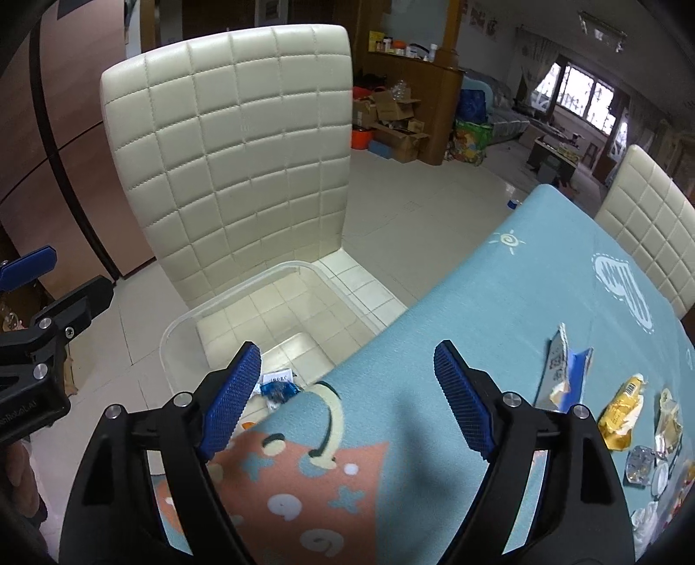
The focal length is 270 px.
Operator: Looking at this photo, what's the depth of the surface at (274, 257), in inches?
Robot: 21.3 inches
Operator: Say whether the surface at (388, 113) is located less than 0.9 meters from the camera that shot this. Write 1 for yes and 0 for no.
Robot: 0
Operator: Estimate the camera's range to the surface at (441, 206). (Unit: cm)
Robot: 161.5 centimeters
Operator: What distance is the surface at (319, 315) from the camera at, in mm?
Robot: 440 millimeters
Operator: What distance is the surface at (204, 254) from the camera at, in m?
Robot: 0.415 meters
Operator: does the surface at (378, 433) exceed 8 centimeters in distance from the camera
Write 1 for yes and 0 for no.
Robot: 1
